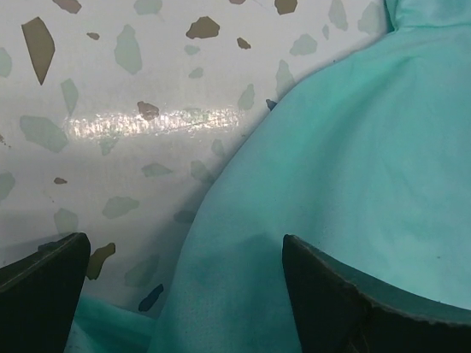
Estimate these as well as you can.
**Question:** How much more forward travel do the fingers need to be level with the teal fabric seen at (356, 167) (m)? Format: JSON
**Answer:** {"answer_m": 0.053}

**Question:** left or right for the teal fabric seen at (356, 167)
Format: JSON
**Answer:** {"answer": "right"}

